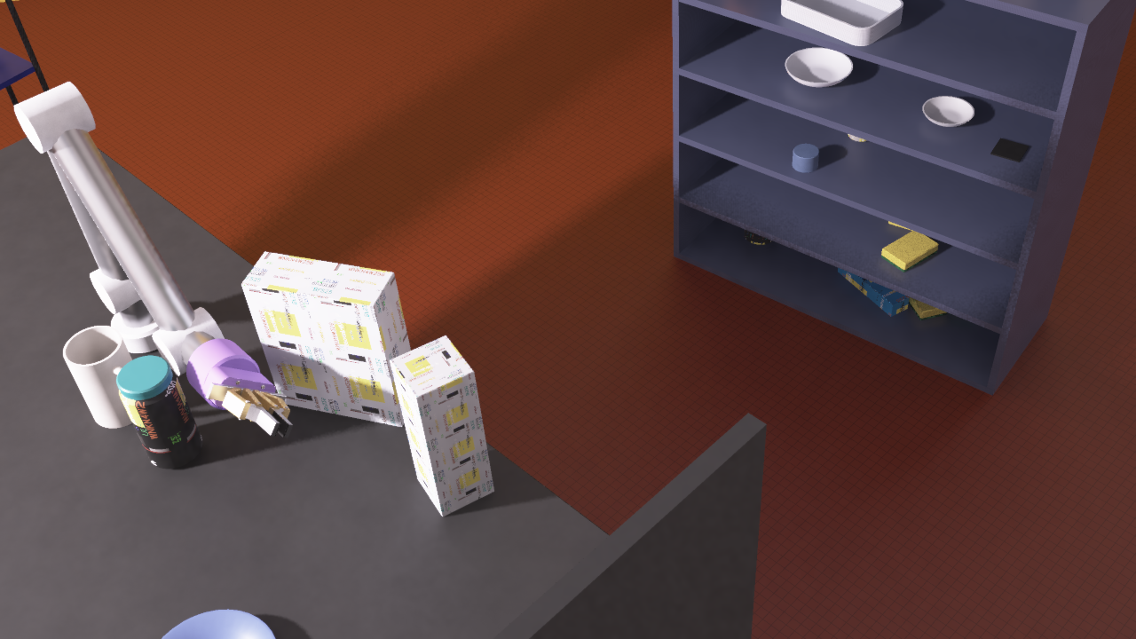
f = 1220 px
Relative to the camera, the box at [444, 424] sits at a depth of 1.31 meters.
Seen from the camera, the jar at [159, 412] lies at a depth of 1.41 meters.
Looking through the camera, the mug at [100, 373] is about 1.47 meters away.
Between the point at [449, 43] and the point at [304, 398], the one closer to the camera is the point at [304, 398].
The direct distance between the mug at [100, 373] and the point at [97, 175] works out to 0.24 meters.
